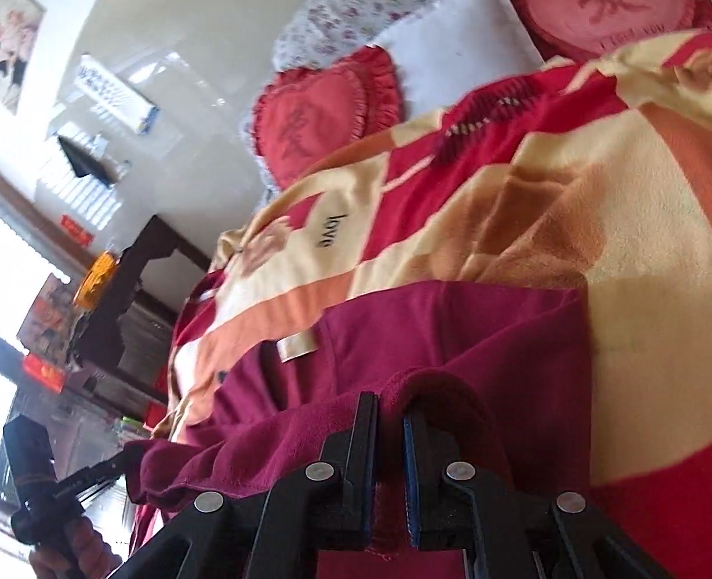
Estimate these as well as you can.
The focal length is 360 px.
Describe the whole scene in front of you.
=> I see a tilted view of a bedroom, with a maroon garment spread on a bed covered by a red, orange and cream blanket. Red heart-shaped cushions and pale pillows are at the far side of the bed, and dark wooden furniture stands to the left near a bright window. My two black gripper fingers are in the foreground, and a hand holds another black gripper at the left edge.
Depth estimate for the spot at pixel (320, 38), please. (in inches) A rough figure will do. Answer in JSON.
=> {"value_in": 28}
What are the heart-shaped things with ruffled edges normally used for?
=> They are cushions, used for resting against or for decorating a bed.
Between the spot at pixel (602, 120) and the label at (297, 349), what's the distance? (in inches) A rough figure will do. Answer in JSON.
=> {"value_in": 12}
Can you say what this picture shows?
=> My black gripper is at a maroon garment lying on a bed with a colourful blanket, while another black gripper held by a hand is at the garment's left side.
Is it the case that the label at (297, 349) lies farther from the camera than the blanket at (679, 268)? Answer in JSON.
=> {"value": true}
